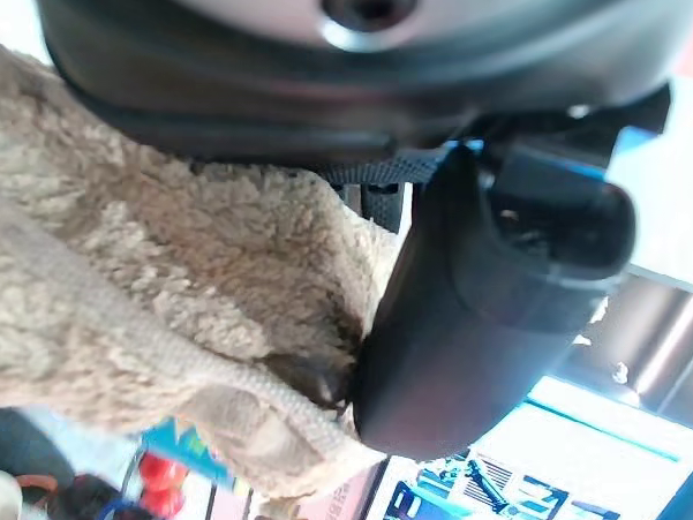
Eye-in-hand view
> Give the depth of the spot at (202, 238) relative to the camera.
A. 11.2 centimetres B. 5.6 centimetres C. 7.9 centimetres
C
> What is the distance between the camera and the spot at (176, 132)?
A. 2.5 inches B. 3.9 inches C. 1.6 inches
A
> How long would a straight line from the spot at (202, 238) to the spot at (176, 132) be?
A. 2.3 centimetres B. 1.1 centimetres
A
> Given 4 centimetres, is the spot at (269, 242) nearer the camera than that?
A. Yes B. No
B
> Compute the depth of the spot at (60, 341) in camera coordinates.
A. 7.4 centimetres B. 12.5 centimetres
A
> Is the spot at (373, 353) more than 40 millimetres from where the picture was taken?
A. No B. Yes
B
